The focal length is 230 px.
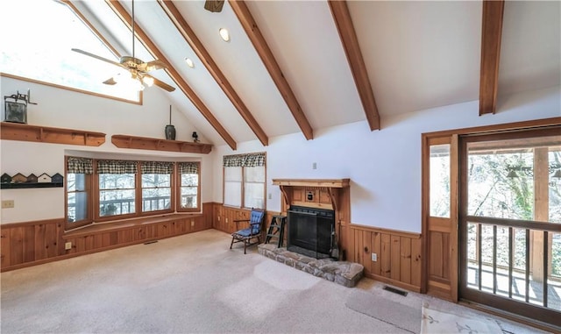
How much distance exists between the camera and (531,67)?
7.64ft

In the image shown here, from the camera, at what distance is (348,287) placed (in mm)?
3246

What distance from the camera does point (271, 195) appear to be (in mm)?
5230

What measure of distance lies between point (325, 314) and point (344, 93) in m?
2.99

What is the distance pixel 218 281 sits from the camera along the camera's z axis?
11.2 ft

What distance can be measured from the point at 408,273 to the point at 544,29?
10.1 ft

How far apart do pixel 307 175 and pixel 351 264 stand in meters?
1.76

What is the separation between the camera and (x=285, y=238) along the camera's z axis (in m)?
4.80

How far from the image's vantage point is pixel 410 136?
3.26 metres

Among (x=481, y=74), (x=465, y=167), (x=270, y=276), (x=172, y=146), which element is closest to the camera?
(x=481, y=74)

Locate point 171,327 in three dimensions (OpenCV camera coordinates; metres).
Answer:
(-1.17, 1.72, 2.41)

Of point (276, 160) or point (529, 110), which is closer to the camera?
point (529, 110)

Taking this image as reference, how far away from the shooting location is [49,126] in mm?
4184

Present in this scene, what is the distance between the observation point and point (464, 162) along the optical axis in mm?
2963

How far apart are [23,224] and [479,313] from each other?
6992 mm

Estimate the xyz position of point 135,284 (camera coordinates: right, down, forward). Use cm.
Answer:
(-214, 173, 332)

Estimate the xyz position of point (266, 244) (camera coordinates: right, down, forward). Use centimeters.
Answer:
(-29, 165, 482)

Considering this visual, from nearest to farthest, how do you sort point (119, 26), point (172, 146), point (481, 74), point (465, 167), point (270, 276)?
point (481, 74), point (465, 167), point (270, 276), point (119, 26), point (172, 146)

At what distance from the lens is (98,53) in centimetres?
490

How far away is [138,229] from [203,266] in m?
2.41

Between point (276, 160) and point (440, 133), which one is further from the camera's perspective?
point (276, 160)

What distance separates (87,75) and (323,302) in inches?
245
